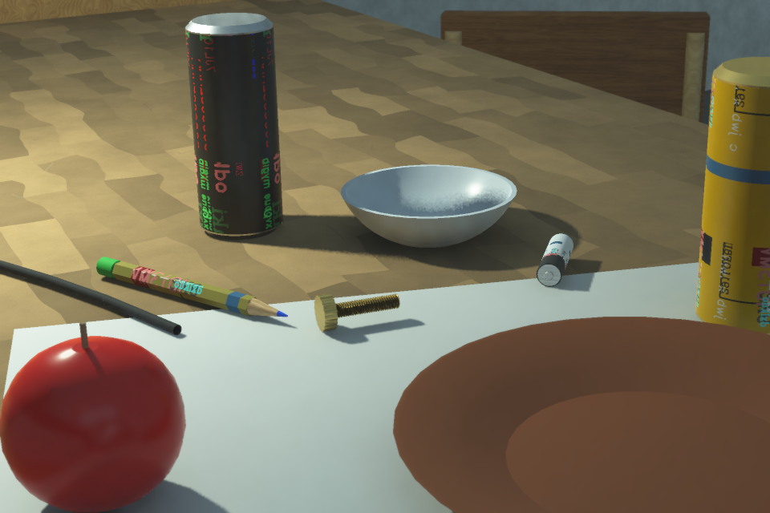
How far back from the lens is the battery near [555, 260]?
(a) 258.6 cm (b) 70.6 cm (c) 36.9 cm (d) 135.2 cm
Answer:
b
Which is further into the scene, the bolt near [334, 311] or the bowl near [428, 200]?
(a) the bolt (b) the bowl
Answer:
b
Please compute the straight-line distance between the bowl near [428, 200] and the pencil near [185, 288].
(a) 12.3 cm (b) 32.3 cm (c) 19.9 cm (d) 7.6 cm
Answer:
c
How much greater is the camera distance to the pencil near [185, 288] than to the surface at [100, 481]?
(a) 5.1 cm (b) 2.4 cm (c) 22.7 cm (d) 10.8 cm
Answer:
c
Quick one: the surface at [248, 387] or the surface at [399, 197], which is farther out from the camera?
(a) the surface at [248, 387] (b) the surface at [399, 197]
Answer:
b
